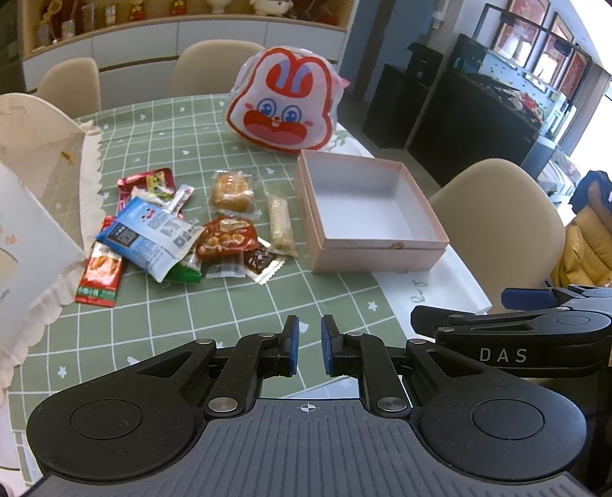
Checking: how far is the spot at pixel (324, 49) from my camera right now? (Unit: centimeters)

Somewhere near 123.3cm.

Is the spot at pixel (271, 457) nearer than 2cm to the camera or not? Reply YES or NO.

NO

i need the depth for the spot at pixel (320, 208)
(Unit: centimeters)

I'd estimate 47.5cm.

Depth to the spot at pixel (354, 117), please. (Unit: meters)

I'd estimate 2.491m.

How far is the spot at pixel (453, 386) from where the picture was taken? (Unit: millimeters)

Depth: 62mm.

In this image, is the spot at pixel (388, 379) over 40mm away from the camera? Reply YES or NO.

YES

